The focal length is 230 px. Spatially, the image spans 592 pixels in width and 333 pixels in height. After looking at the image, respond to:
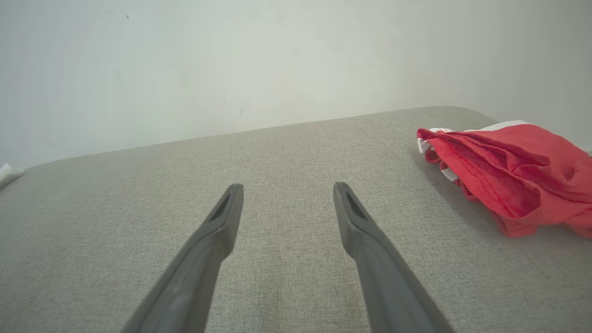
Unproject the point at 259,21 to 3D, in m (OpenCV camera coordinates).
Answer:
(-0.082, -0.352, 0.485)

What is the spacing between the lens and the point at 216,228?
0.279 feet

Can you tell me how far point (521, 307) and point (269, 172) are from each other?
0.853 ft

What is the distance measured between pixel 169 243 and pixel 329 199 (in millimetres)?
166

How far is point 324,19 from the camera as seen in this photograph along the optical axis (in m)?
0.484

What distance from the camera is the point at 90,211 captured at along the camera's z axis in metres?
0.279

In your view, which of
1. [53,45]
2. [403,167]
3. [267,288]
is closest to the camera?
[267,288]

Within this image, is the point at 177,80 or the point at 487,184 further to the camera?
the point at 177,80

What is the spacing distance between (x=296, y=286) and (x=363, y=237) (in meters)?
0.114

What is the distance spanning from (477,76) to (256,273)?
0.686 meters

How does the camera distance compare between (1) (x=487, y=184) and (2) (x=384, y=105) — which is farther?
(2) (x=384, y=105)

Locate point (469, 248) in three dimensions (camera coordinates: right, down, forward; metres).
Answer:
(0.138, 0.052, 0.179)

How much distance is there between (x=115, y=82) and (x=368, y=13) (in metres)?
0.617

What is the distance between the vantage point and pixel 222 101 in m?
0.574

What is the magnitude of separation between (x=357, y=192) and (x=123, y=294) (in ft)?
0.771

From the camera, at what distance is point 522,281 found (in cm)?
15.5

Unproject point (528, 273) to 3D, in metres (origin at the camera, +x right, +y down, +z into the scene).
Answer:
(0.169, 0.066, 0.158)

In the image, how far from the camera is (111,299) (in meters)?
0.184

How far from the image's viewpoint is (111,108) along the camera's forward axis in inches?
22.80

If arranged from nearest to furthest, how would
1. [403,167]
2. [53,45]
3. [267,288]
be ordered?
[267,288]
[403,167]
[53,45]

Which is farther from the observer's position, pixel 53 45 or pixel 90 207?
pixel 53 45

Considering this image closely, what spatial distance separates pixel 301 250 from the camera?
19.7cm

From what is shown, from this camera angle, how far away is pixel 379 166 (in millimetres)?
274
